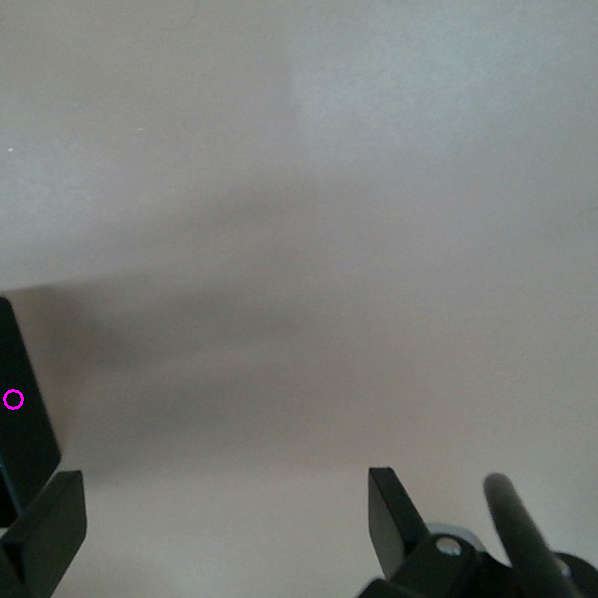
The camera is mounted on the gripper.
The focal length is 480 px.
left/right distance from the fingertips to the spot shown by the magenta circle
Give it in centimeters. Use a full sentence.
Relative to the jaws, the side-to-side position of the spot shown by the magenta circle is 24.3 centimeters to the left.
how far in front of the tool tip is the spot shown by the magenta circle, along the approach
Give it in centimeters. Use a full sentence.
Along where the gripper points, the separation between its tips and the spot shown by the magenta circle is 33.4 centimeters.
